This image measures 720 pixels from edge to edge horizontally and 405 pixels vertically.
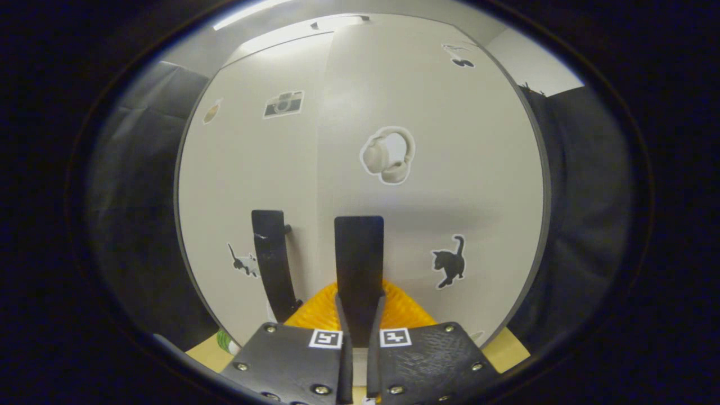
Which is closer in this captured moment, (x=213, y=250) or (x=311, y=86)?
(x=311, y=86)

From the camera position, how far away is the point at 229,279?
186 millimetres

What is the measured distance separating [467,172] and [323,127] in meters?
0.15

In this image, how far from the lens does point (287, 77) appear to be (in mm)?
158

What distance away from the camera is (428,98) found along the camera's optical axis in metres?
0.14

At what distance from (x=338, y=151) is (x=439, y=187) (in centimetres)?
9.8

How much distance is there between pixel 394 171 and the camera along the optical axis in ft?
0.50

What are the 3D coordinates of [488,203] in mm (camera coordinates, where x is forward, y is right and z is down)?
(145, 125, -3)

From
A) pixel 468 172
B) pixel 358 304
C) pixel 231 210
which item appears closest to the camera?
pixel 358 304

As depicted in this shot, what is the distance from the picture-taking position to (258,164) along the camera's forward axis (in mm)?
167

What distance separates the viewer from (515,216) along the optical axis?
0.466ft

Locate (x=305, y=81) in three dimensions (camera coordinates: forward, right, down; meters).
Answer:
(0.157, -0.065, -0.166)

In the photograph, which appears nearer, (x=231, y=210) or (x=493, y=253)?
(x=493, y=253)

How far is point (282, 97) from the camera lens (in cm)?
16.0

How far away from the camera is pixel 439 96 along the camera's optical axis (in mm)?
142

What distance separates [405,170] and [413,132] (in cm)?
4.3

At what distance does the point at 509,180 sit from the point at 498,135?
2.25 inches

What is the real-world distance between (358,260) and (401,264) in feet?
0.19

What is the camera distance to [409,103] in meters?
0.15

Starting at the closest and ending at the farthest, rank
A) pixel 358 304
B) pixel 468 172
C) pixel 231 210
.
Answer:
pixel 358 304, pixel 468 172, pixel 231 210

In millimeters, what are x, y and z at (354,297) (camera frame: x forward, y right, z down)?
(118, -5, 76)

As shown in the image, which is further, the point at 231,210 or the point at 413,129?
the point at 231,210

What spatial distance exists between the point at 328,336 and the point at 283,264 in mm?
84
